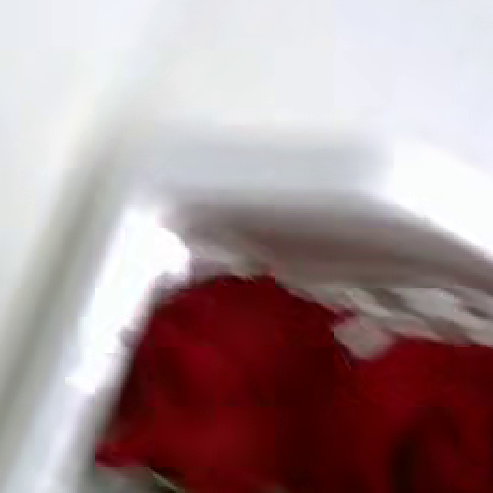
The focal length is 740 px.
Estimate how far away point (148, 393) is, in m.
0.208
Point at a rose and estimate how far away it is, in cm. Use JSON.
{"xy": [211, 389], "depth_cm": 19.8}
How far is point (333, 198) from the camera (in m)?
0.178
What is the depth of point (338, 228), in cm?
19.1
